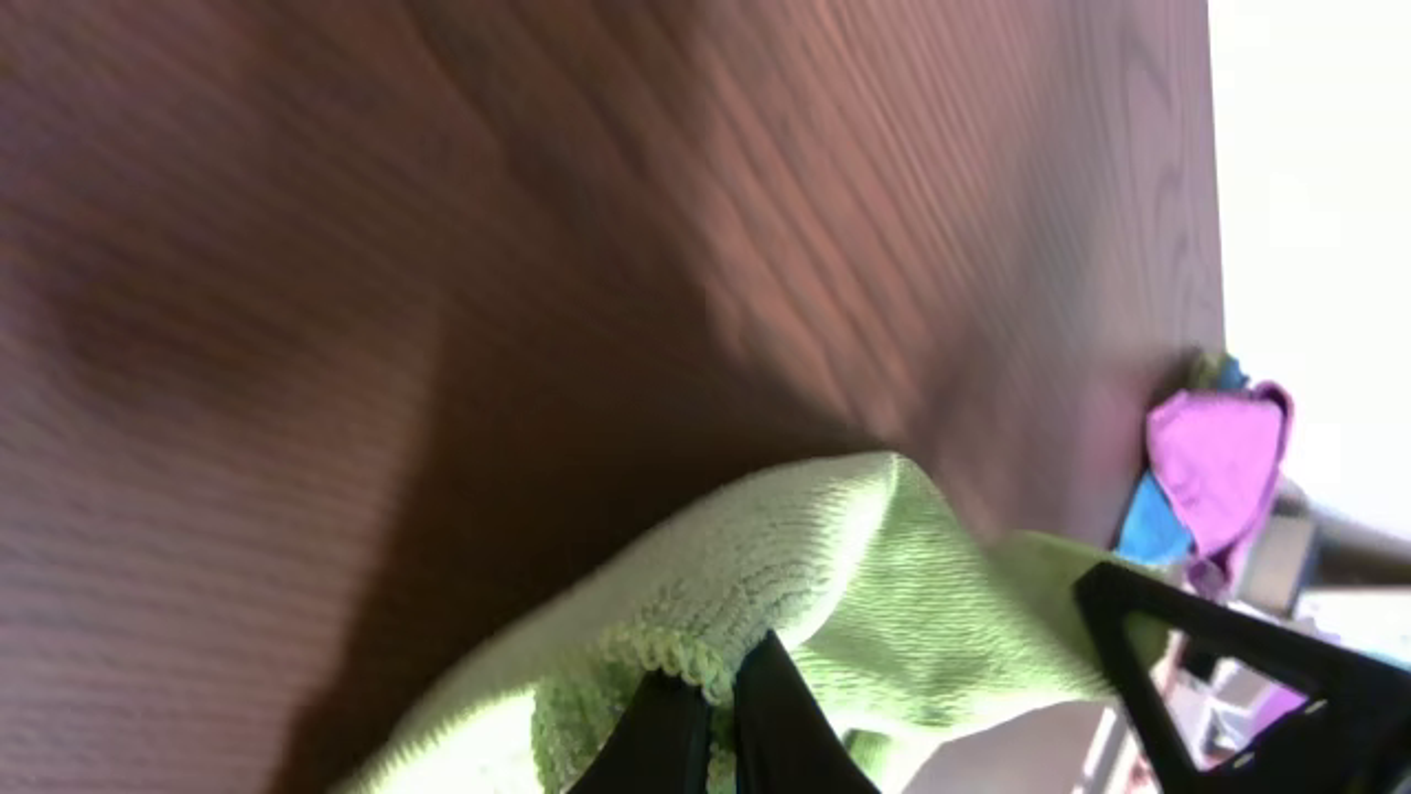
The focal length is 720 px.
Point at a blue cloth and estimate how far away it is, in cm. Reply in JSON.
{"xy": [1154, 543], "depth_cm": 61.6}
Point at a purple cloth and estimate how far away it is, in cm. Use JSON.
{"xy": [1218, 431], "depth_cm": 57.8}
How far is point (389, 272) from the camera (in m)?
0.127
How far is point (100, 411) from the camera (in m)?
0.102
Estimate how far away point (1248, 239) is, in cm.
63.0
